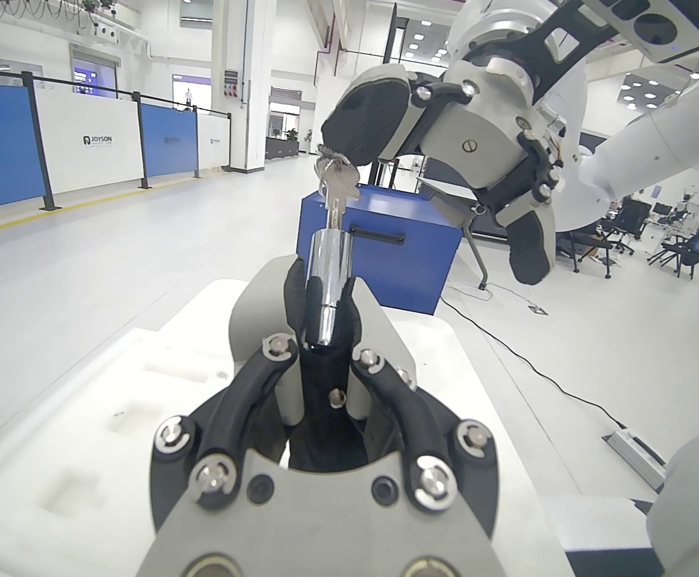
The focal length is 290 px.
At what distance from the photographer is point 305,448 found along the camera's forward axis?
0.115 meters

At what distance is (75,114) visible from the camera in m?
2.577

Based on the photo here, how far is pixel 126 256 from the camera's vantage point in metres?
1.950

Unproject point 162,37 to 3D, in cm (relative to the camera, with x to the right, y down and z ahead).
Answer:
(-347.6, -471.1, 482.5)

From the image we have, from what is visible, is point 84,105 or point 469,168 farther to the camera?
point 84,105

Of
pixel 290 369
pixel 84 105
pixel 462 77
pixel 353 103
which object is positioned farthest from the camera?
pixel 84 105

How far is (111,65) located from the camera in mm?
4529

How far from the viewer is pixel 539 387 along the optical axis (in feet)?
5.172

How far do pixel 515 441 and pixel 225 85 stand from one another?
6055mm

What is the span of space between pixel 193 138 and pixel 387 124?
553.6 cm

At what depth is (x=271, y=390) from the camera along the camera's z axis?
8.4 centimetres

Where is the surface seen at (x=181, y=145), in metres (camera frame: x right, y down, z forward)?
(-2.619, -2.231, 4.248)

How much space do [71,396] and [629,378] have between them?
2584 mm

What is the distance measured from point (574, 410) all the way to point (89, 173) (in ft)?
15.249

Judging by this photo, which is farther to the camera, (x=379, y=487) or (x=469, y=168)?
(x=469, y=168)

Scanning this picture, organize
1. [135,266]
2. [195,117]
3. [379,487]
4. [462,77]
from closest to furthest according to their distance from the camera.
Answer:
1. [379,487]
2. [462,77]
3. [135,266]
4. [195,117]

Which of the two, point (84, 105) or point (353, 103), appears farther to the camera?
point (84, 105)

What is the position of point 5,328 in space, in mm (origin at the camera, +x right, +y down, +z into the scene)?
(-1589, 189, 1125)

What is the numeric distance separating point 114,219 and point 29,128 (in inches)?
44.47

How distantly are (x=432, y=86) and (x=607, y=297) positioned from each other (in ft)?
12.851

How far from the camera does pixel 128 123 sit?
3235 mm

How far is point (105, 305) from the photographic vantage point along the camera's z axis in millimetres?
1438

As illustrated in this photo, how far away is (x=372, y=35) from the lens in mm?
6003
